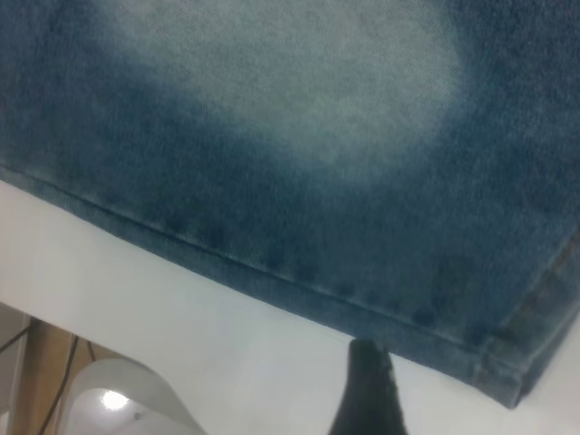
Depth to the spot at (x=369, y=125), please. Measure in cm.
25.6cm.

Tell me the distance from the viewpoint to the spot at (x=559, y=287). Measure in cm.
23.9cm.

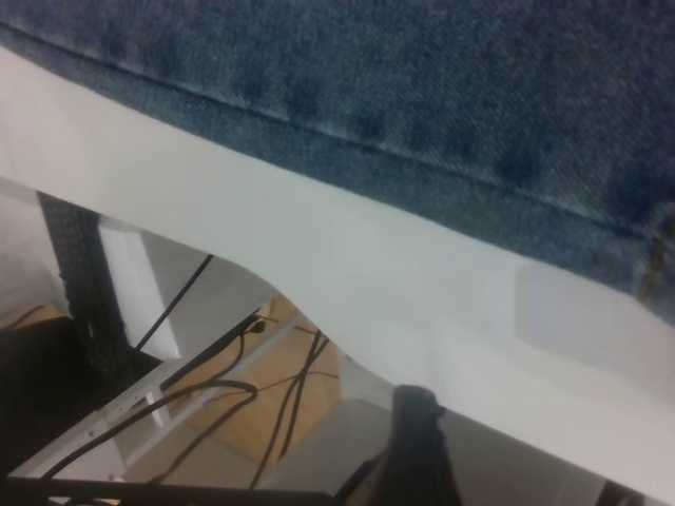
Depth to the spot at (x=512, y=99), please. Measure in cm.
12.7cm.

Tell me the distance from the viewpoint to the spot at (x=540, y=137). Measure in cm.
12.7cm.

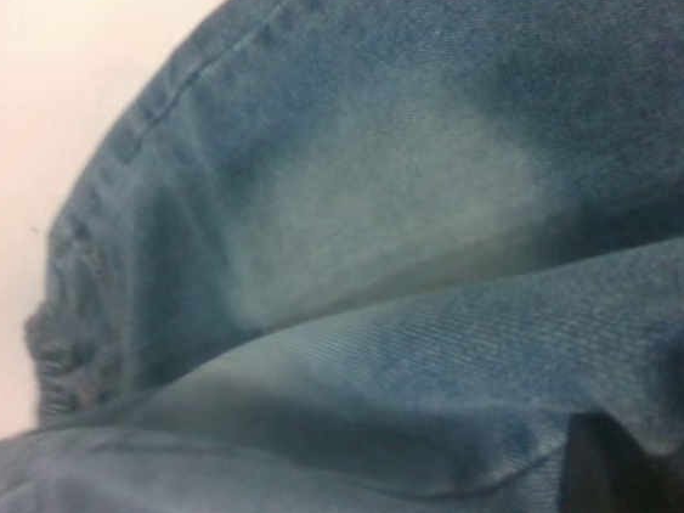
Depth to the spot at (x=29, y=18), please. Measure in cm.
43.8cm.

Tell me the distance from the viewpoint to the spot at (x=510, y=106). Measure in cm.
23.7cm.

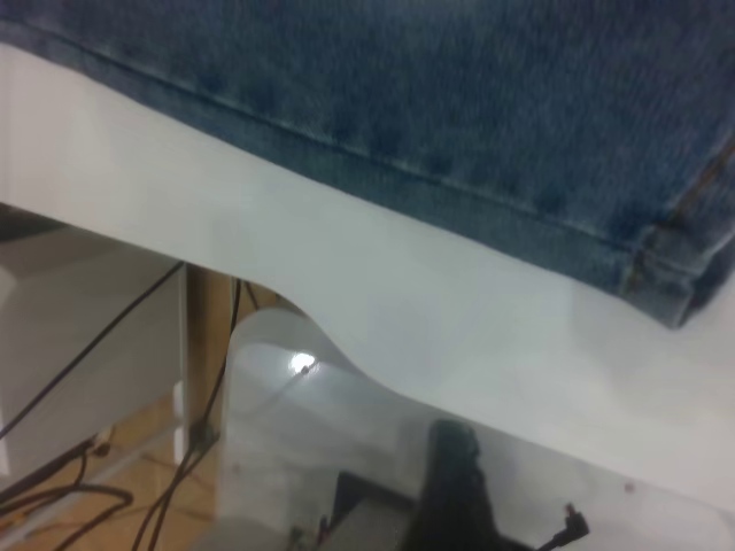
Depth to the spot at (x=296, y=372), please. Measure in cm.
66.8cm.

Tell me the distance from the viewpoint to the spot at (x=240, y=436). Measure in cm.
72.5cm.

